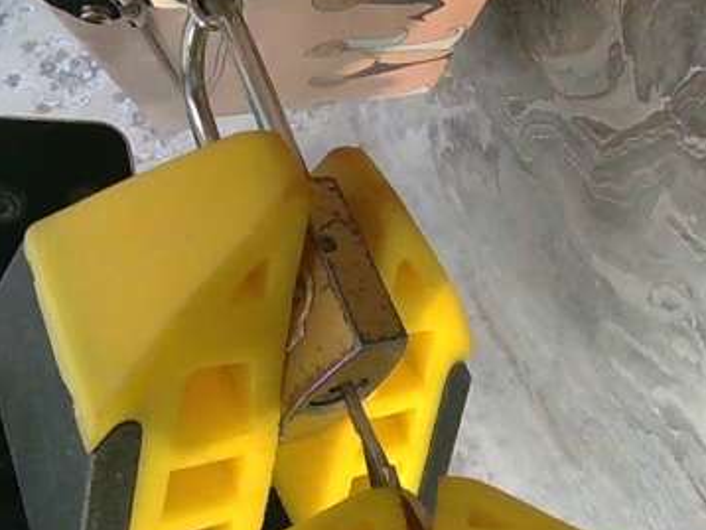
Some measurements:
What's the range from the camera to the key @ x=373, y=452?
a. 22.1 cm b. 10.6 cm
b

What distance is the spot at x=235, y=243 from the camera at?
a. 5.5 cm b. 9.2 cm c. 3.2 cm
b

How far is the spot at x=472, y=50 from where the picture was taken?
a. 8.5 cm b. 5.1 cm c. 14.2 cm d. 23.8 cm
d

Give me the range from the camera to the small brass padlock @ x=344, y=304.
a. 16.9 cm b. 9.4 cm c. 30.3 cm
b

Say whether the spot at x=580, y=144 is located less than 10 cm from the camera that shot this.
a. Yes b. No
b

